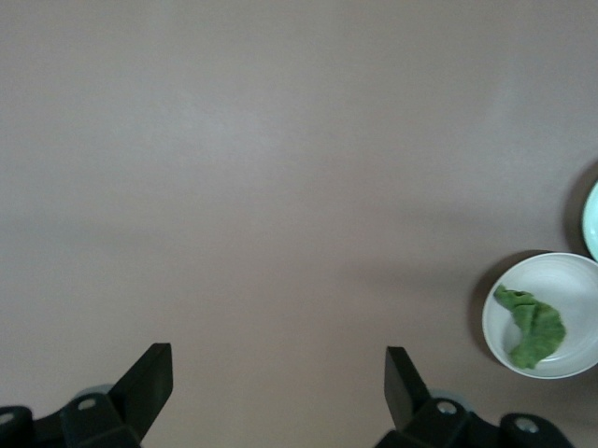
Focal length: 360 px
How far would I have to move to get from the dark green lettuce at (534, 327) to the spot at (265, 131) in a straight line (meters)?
My estimate is 0.497 m.
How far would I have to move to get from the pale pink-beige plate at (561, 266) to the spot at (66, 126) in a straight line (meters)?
My estimate is 0.790 m.
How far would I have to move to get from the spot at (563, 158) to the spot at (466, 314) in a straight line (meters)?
My estimate is 0.270 m.
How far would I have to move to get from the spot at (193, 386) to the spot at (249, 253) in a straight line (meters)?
My estimate is 0.262 m.
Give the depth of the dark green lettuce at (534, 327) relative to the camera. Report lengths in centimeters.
It's 53.2 cm away.
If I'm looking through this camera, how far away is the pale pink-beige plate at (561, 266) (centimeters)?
53.0 cm from the camera.
